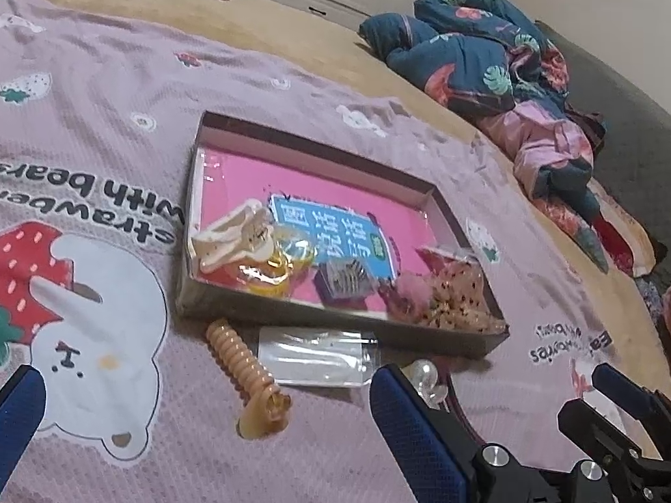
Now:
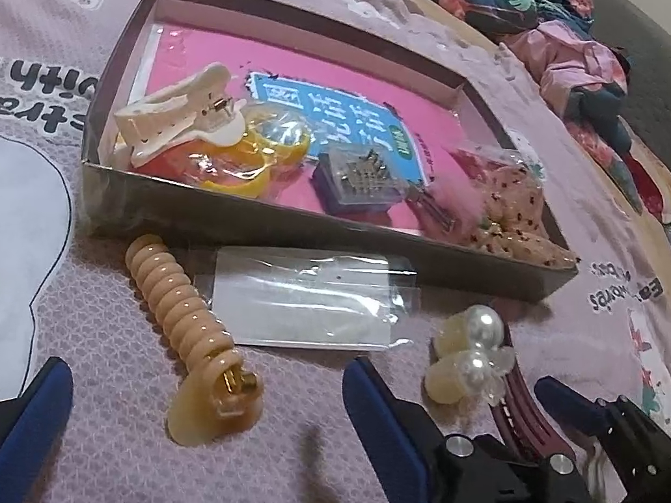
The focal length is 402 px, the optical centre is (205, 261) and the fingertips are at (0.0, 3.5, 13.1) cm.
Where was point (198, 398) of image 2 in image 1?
[257, 410]
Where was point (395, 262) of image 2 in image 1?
[366, 335]
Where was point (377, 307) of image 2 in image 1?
[354, 362]
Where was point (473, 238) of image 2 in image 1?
[424, 316]
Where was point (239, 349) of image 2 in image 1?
[276, 384]
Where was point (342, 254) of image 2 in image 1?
[333, 331]
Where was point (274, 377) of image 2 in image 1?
[295, 402]
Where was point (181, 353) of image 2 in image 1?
[245, 386]
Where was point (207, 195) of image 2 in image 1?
[254, 296]
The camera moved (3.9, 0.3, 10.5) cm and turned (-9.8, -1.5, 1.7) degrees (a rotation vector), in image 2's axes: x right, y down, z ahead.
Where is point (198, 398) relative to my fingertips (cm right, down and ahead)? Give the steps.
Same point in image 1: (257, 410)
Lens distortion: too large to triangulate
Depth ≈ 11.8 cm
Right of the camera ≈ -0.2 cm
Down from the camera ≈ 4.2 cm
Offset = (right, down, depth) - fingertips = (-0.2, 4.2, 11.8) - (0.0, 3.5, 13.1) = (-0.2, 0.7, -1.3) cm
If I closed now, would that point be between the fingertips? yes
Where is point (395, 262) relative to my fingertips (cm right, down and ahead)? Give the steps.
Same point in image 1: (366, 335)
Lens distortion: too large to triangulate
Depth ≈ 15.4 cm
Right of the camera ≈ 7.9 cm
Down from the camera ≈ 0.1 cm
Offset = (right, down, depth) - fingertips = (7.9, 0.1, 15.4) - (0.0, 3.5, 13.1) = (7.9, -3.4, 2.3) cm
If I closed now, would that point be between the fingertips? no
